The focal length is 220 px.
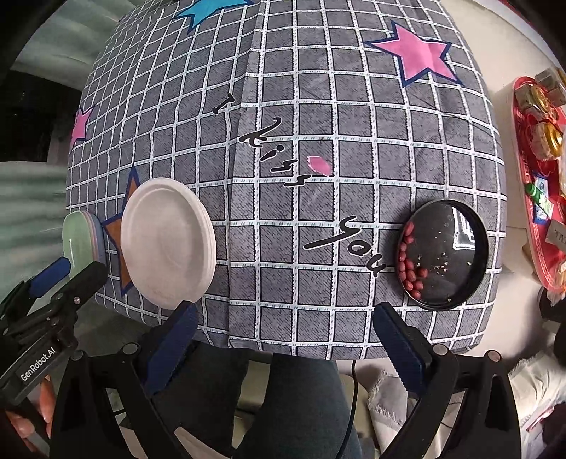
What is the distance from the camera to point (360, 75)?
177 millimetres

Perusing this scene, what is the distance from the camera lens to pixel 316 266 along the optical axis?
21.1cm

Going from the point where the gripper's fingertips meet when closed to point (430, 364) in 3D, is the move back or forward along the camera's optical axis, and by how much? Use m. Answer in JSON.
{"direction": "back", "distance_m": 0.072}

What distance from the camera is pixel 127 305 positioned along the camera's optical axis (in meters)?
0.27

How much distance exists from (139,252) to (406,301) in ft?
0.98

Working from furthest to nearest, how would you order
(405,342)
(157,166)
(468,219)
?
1. (157,166)
2. (468,219)
3. (405,342)

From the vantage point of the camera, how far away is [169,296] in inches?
8.01

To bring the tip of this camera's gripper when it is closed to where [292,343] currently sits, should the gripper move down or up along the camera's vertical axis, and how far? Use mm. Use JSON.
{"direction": "down", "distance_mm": 76}

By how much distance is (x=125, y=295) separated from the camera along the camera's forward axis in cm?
27.0

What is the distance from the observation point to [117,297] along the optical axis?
0.28 metres

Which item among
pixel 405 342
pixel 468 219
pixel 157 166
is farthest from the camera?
pixel 157 166

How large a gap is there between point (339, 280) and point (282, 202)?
0.311 ft

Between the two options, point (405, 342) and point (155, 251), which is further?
point (155, 251)

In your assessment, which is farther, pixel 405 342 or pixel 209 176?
pixel 209 176

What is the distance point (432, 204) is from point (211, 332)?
28.5 cm

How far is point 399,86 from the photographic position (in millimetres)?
169

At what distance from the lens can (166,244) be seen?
0.738 feet

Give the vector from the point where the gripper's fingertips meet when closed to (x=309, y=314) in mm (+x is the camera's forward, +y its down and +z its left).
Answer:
(86, 41, -25)

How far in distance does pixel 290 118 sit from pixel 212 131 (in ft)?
0.29

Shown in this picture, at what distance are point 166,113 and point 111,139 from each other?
0.420 feet

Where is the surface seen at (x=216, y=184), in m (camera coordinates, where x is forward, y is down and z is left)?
(0.221, -0.058, 0.072)

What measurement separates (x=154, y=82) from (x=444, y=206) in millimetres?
416

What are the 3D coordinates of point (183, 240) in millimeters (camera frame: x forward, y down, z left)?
(220, 2, 109)

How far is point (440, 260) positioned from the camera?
0.594 ft

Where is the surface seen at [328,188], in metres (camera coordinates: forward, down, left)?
(0.201, -0.048, -0.043)

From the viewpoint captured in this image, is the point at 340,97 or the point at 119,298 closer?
the point at 340,97

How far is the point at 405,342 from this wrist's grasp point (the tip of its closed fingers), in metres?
0.07
